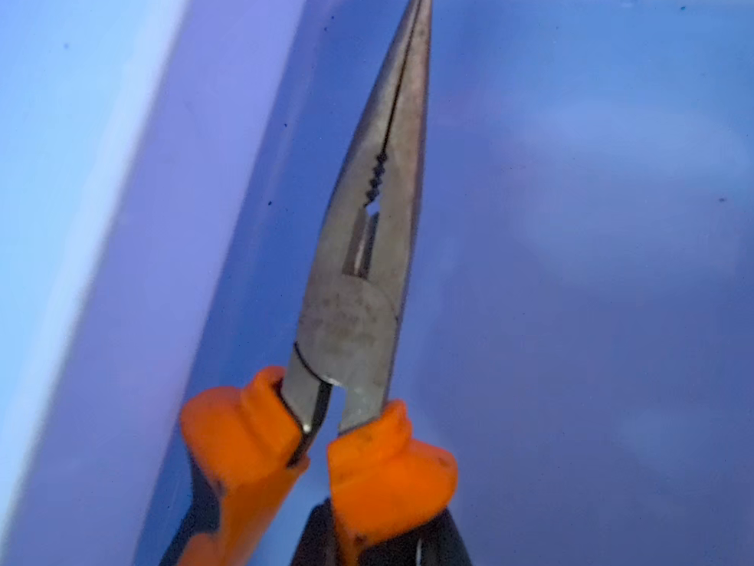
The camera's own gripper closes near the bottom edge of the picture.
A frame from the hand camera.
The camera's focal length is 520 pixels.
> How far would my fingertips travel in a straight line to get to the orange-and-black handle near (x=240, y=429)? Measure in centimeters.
3.3 centimetres.
